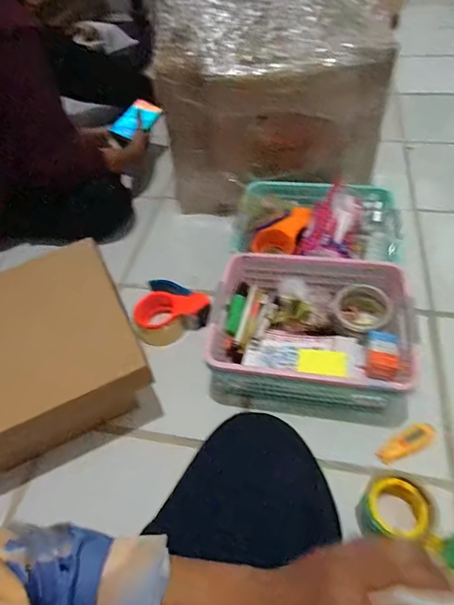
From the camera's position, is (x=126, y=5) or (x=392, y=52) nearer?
(x=392, y=52)

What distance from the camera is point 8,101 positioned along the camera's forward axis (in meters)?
0.990

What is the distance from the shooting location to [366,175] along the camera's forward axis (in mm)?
921

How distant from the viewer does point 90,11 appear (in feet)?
6.530

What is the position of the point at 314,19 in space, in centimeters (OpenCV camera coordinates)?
(16.1, -52.4, 76.2)

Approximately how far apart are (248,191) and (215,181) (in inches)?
3.65

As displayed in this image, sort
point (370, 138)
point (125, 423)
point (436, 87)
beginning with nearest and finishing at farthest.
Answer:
point (125, 423), point (370, 138), point (436, 87)

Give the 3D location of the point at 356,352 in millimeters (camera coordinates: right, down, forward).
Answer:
(211, 81, 668)

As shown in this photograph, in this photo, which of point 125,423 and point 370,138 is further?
point 370,138

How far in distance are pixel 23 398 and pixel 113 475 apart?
0.289m

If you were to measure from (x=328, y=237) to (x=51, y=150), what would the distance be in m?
0.756

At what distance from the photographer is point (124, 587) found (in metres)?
0.321

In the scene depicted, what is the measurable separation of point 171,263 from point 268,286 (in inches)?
11.25

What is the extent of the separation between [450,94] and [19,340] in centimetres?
152.0

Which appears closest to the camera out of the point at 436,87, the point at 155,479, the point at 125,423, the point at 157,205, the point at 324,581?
the point at 324,581

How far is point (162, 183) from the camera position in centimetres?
114.5

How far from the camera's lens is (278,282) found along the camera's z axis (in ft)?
2.506

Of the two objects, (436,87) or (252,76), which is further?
(436,87)

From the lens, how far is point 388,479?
0.550m

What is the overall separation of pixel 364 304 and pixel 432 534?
359 mm

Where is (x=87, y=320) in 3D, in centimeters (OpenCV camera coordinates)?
(-27.7, 3.5, 81.5)

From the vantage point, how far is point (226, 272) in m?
0.728

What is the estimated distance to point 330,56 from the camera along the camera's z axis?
0.770 metres
